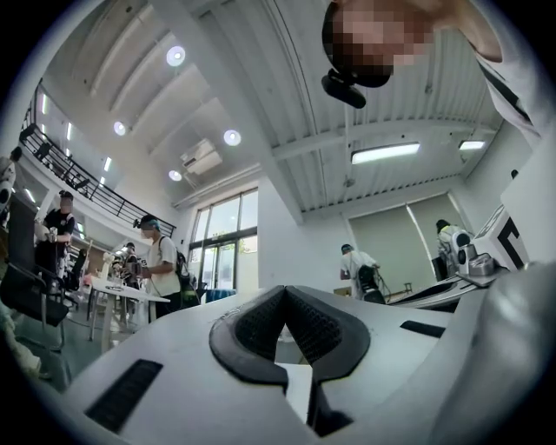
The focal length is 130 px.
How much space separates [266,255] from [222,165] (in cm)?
383.1

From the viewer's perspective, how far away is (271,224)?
11.336 ft

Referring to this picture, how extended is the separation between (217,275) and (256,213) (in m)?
2.300

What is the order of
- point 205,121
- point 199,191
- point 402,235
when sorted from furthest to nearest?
point 199,191
point 205,121
point 402,235

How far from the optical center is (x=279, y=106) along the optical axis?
1.187m

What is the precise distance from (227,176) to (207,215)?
1.794m

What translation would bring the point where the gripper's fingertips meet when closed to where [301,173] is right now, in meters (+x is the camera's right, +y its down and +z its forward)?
(0.331, -0.862, 1.995)

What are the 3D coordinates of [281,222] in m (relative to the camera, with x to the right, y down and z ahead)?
(0.009, 0.010, 3.396)

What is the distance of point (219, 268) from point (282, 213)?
101.73 inches

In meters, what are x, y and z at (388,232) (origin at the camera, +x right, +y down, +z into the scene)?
(2.499, 0.251, 2.536)

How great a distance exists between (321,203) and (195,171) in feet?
15.069

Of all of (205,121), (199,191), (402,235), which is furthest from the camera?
(199,191)

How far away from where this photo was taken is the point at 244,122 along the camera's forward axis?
1115mm

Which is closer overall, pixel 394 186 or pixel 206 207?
pixel 394 186

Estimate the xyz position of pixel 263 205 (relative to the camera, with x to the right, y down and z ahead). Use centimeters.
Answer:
(-49.7, -47.2, 378.9)

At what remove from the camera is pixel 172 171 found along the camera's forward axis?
3.848m

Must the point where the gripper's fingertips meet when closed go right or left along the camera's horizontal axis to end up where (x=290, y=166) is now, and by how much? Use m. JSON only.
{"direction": "right", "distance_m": 0.148}

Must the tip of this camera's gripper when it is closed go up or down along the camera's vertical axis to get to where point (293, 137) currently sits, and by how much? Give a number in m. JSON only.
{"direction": "up", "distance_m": 1.150}

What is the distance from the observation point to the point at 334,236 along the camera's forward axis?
2.818 m

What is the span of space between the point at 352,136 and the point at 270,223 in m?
2.673

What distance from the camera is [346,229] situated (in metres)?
2.793

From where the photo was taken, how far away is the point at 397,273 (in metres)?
2.180

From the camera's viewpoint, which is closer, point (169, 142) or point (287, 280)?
point (287, 280)

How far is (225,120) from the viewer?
3.362 metres

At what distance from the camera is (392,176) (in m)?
2.167

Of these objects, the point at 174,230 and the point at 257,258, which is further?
the point at 174,230

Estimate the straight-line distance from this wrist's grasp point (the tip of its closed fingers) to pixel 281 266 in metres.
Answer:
2.991
